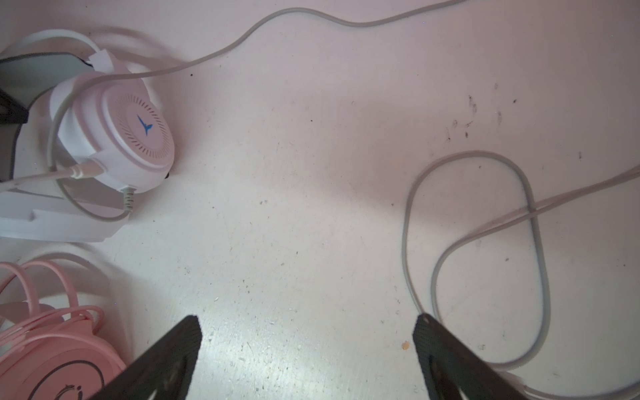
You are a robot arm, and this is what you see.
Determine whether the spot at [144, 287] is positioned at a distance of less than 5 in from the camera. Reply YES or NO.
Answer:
NO
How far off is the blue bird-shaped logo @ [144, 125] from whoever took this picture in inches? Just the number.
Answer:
8.2
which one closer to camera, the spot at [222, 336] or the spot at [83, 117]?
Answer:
spot at [83, 117]
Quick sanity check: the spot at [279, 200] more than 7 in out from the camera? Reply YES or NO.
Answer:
YES
